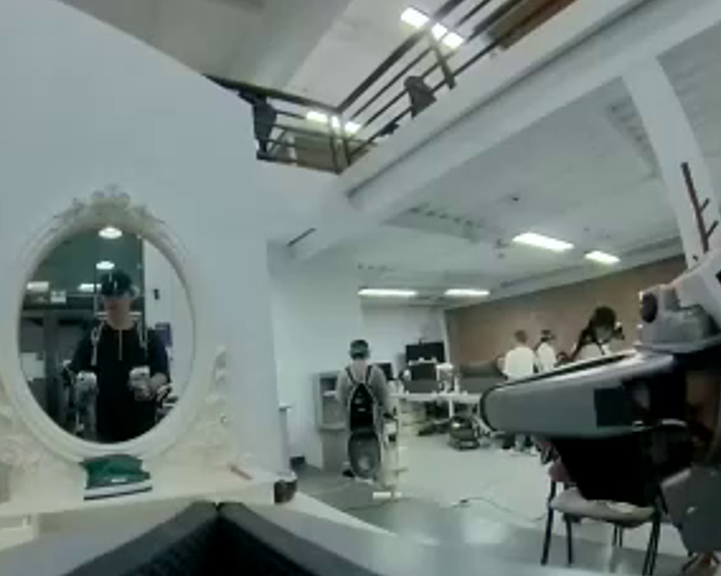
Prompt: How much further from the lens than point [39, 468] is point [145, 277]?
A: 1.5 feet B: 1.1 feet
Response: B

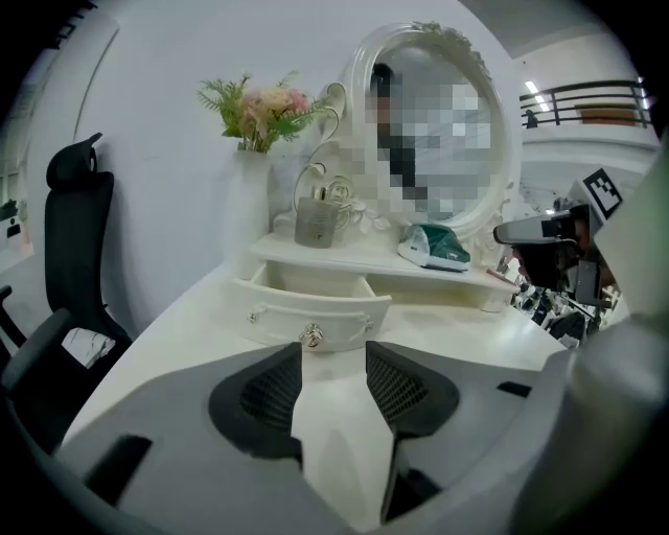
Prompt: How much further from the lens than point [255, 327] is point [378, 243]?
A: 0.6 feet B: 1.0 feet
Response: A

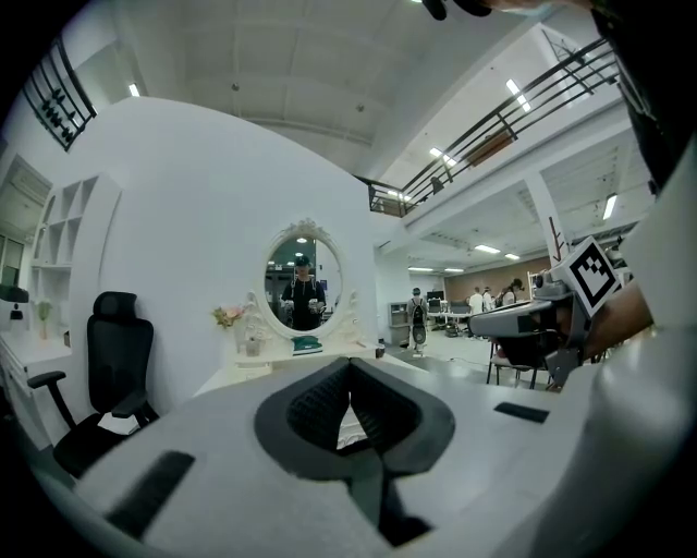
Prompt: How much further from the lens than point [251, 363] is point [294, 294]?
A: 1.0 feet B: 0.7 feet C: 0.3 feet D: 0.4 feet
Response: A

